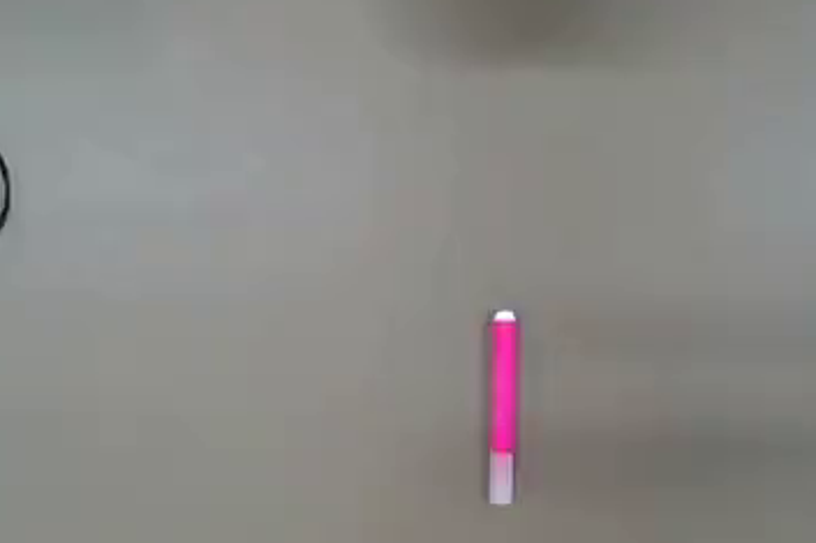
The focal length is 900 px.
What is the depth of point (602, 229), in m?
0.60
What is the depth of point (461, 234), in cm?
60.2
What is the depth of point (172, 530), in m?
0.62
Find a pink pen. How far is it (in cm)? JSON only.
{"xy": [505, 410], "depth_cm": 61.1}
